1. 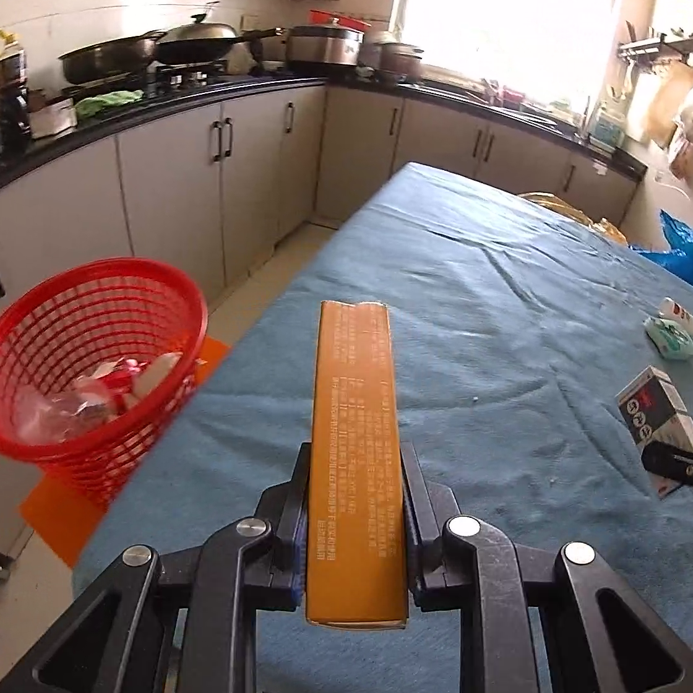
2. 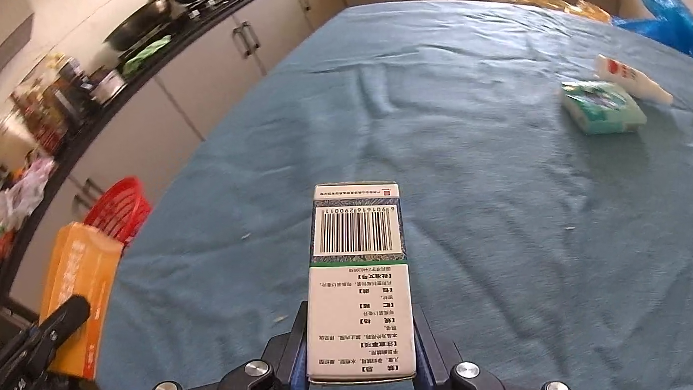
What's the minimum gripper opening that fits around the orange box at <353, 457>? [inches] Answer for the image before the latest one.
0.9 in.

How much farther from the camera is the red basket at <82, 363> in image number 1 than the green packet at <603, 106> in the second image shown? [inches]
5.3 in.

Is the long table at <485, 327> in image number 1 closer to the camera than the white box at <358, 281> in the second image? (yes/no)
No.

